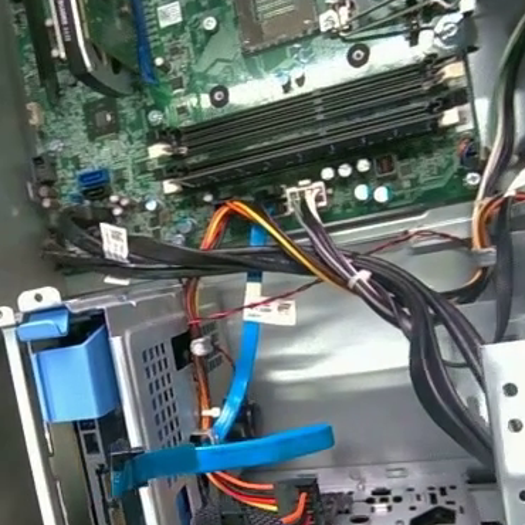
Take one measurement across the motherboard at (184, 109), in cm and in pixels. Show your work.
True size ≈ 24.6 cm
Opposite edges: (27, 109), (471, 109)
Size in the image = 471 - 27 = 444 px
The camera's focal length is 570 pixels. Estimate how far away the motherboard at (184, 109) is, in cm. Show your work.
Distance = focal length · true size / size in the image = 570 · 24.6 / 444 = 31.6 cm
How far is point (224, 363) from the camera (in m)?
0.300
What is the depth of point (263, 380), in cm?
33.8
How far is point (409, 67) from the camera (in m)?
0.270
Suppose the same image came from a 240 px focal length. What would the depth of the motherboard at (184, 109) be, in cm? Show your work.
Distance = focal length · true size / size in the image = 240 · 24.6 / 444 = 13.3 cm
